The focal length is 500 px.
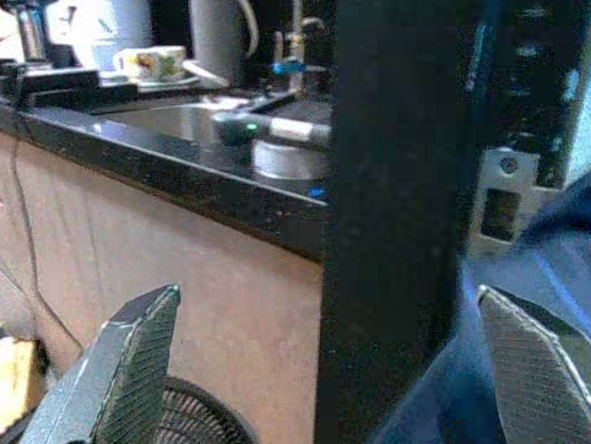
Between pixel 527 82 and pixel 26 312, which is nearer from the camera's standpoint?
pixel 527 82

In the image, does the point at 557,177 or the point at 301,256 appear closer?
the point at 557,177

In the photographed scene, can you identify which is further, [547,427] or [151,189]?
[151,189]

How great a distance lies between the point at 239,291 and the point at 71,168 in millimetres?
411

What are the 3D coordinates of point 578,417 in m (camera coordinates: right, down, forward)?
(0.041, 0.029, 0.075)

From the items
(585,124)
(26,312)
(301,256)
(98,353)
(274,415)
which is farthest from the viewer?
(26,312)

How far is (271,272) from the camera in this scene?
455 millimetres

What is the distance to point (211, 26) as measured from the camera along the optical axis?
1.07m

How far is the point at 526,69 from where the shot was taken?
244 millimetres

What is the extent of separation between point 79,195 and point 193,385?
35.5cm

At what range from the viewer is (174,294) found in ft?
0.36

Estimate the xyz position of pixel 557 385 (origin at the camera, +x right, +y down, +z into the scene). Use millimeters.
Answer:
(41, 26, 82)

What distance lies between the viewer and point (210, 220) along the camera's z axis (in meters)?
0.50

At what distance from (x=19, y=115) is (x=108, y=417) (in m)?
0.90

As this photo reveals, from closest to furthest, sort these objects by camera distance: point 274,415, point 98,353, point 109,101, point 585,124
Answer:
point 98,353
point 585,124
point 274,415
point 109,101

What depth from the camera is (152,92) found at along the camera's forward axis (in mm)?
1032

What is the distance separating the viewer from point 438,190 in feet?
0.87

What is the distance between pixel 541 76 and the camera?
242 mm

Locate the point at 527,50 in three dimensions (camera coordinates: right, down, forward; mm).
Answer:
(106, -78, 241)

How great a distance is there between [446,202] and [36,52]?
1.40 meters

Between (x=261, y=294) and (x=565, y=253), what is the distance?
339mm

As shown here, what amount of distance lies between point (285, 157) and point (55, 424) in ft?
1.21

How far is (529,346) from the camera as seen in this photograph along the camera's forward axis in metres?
0.09
